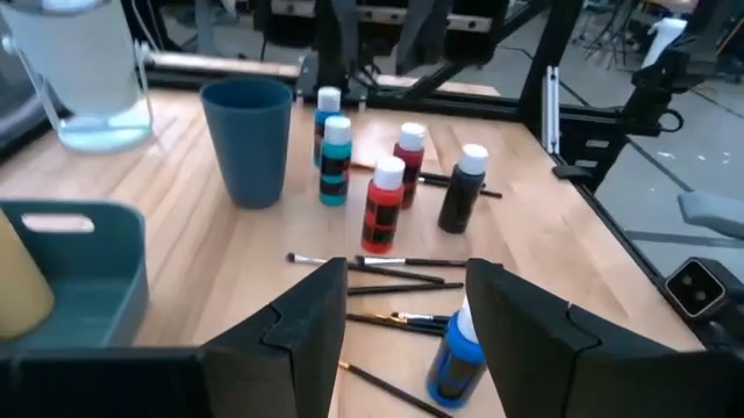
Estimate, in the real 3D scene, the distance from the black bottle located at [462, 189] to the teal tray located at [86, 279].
0.344 meters
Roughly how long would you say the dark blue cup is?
0.135 meters
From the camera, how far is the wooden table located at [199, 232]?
0.375 meters
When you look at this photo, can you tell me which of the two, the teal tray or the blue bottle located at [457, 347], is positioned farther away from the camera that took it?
The teal tray
